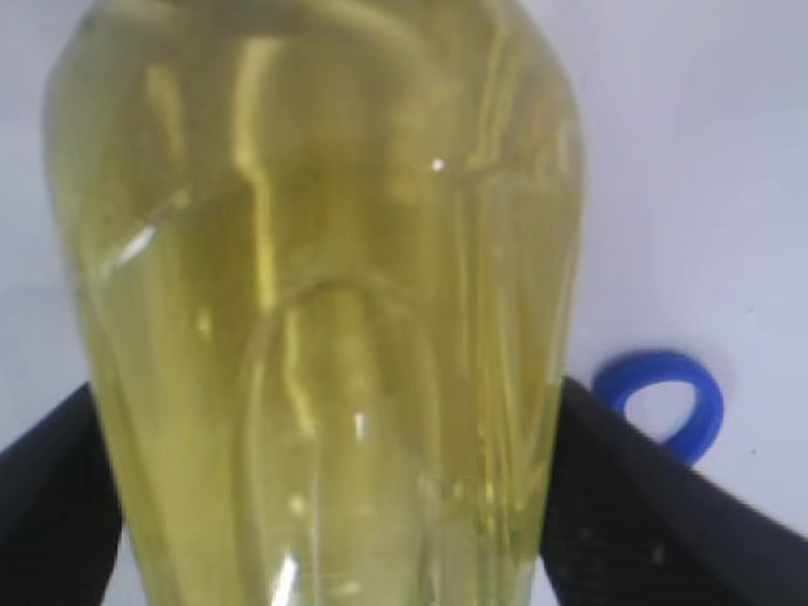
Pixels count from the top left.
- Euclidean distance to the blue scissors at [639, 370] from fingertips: 7.9 cm.
